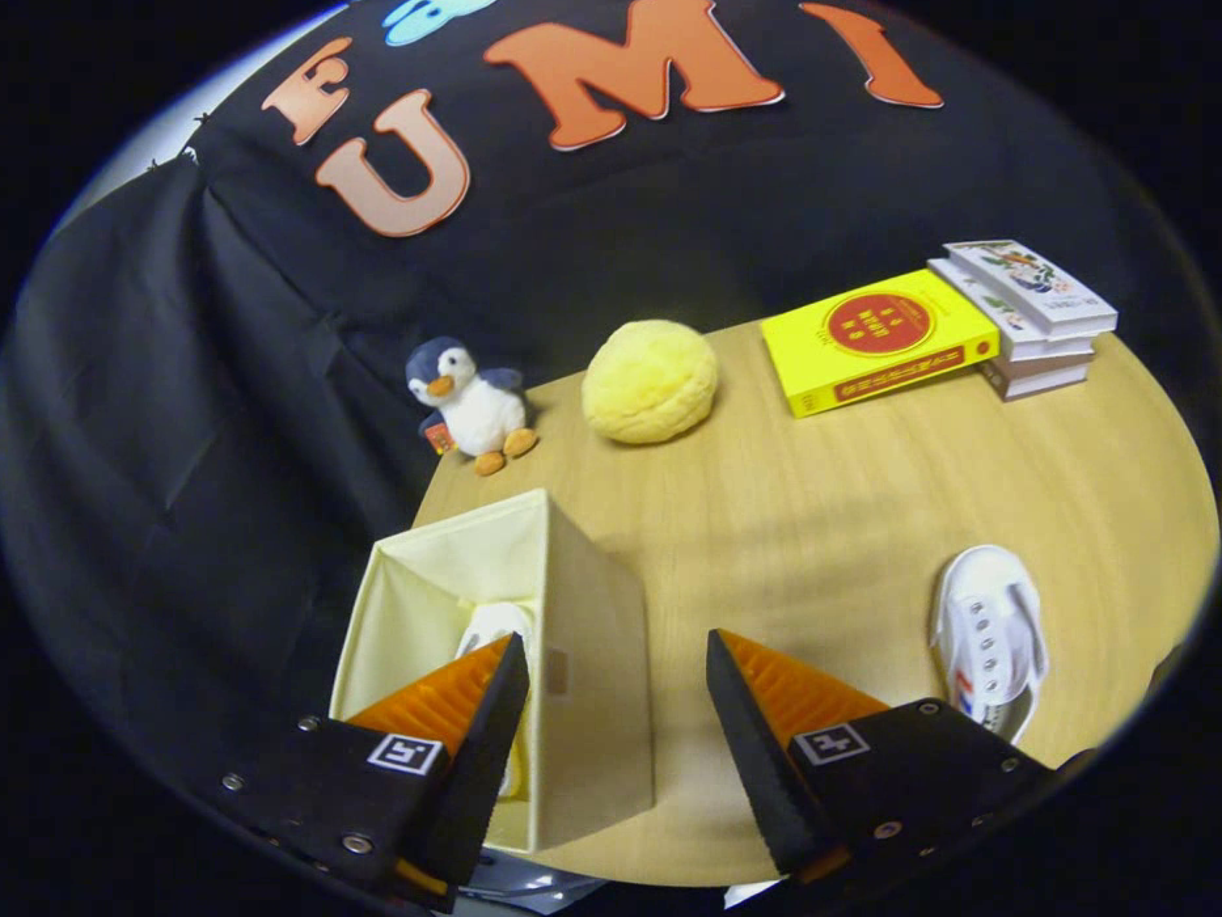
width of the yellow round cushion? 144 millimetres
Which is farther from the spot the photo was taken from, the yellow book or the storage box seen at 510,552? The yellow book
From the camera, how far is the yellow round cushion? 428 millimetres
